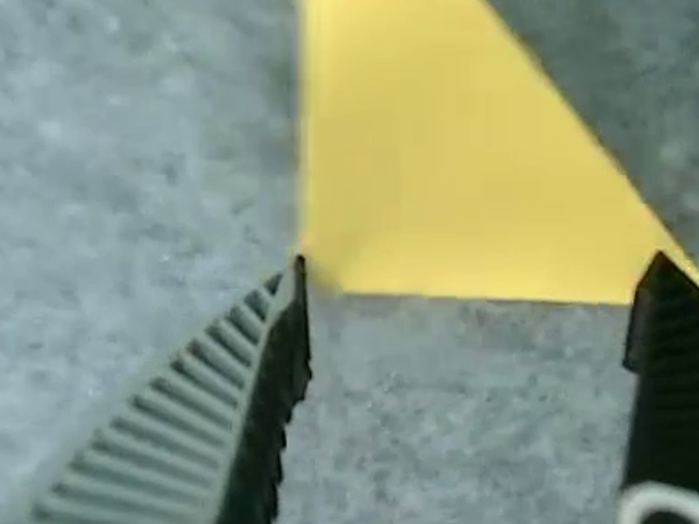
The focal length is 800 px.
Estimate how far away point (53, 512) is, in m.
0.08
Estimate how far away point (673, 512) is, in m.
0.07
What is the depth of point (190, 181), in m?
0.12
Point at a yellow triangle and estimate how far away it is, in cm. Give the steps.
Location: (397, 59)
Endpoints: (302, 205), (514, 37)
Apparent span = sqrt((514 - 302)^2 + (205 - 37)^2) = 270 px
True span: about 4.1 cm
Distance = focal length * true span / apparent span = 800 * 4.1 / 270 = 12.1 cm
